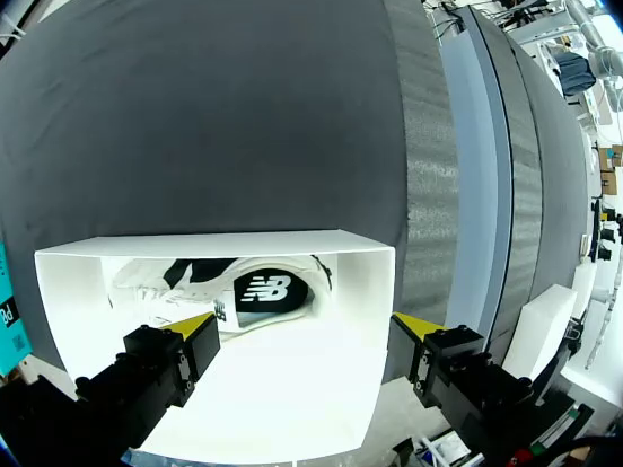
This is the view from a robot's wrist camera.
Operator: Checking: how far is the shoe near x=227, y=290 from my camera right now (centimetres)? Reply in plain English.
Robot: Depth: 21.1 cm.
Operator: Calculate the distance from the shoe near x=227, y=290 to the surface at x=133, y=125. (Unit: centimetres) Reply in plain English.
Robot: It comes to 27.5 cm.
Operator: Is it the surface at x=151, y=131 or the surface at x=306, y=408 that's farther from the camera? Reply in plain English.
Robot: I think the surface at x=306, y=408.
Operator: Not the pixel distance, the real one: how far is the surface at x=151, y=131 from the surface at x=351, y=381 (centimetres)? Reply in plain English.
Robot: About 45.3 cm.
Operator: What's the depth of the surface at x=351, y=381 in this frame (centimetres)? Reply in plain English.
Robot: Somewhere near 29.0 cm.
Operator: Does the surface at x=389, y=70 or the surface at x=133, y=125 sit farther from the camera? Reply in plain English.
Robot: The surface at x=389, y=70, I'd say.
